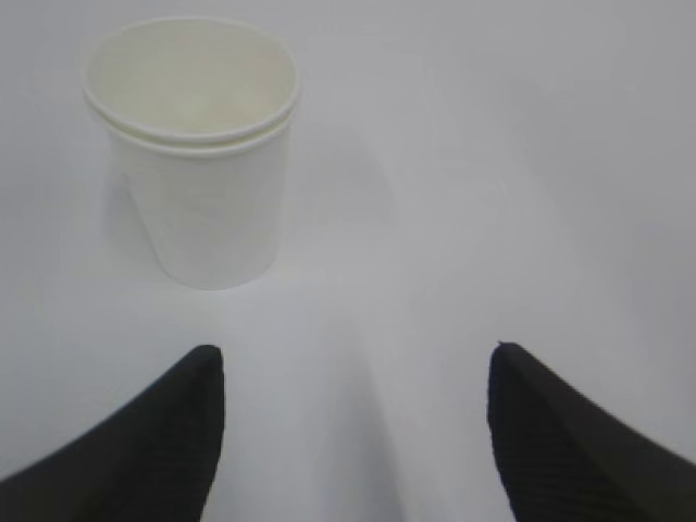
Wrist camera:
Prompt: Find the depth of pixel column 163, row 134. Give it in m.
Response: 0.154

Prompt: How far away from the viewer does pixel column 527, row 309 sit (m)?
Response: 0.225

Prompt: Pixel column 522, row 78 — depth (m)?
Response: 0.352

Prompt: Not the pixel distance, the real one: how far is pixel column 410, row 344 from pixel column 317, row 133 (m)?
Response: 0.138

Prompt: Checking: how far is pixel column 317, row 133 from my camera right now (m)?
Response: 0.294

Prompt: From the camera's point of view, which is nearer: pixel column 452, row 76 or pixel column 657, row 489?
Response: pixel column 657, row 489

